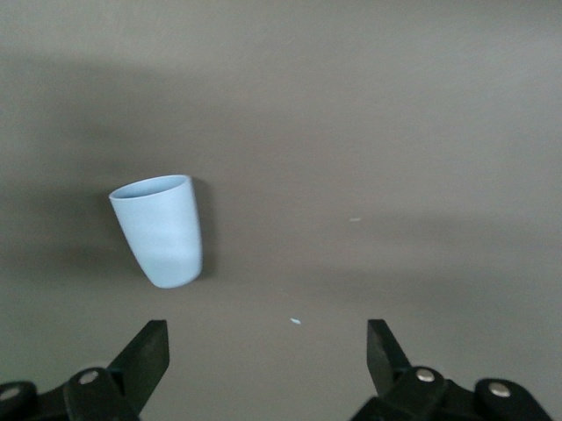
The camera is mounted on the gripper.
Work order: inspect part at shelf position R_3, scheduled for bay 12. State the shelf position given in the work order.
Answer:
R_3
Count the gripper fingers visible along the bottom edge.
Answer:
Two
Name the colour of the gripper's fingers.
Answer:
Black
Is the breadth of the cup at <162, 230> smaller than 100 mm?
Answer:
Yes
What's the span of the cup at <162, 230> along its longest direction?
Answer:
Approximately 123 mm
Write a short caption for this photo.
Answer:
A pale cup near a robot gripper
